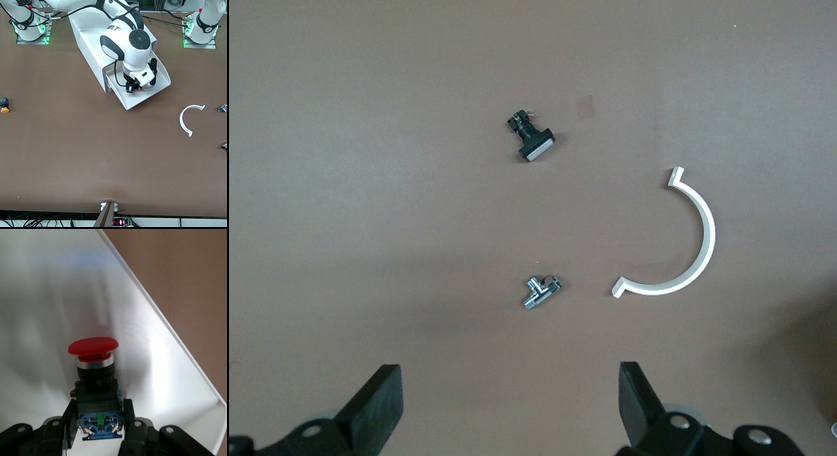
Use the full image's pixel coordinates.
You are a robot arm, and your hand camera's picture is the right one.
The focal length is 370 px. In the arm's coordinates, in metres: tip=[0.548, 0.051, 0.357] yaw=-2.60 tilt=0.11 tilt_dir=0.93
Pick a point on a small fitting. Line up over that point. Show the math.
Small fitting: pixel (540, 292)
Spot straight below the gripper: (554, 243)
Offset right in the picture ≈ -0.020 m
Offset up in the picture ≈ -0.066 m
Picture right, in the arm's axes = (cos(yaw), sin(yaw)) = (cos(-2.60), sin(-2.60)) = (-0.857, -0.516)
Picture up, in the arm's axes = (-sin(yaw), cos(yaw)) = (0.516, -0.857)
Move = offset right * picture right + offset up * picture up = -0.020 * (-0.857, -0.516) + (-0.066) * (0.516, -0.857) = (-0.017, 0.067) m
New position = tip + move = (0.548, 0.051) + (-0.017, 0.067) = (0.531, 0.118) m
Length of the move = sqrt((-0.017)^2 + 0.067^2) = 0.069 m
Already lined up (within 0.02 m)? 0.069 >= 0.02, so no
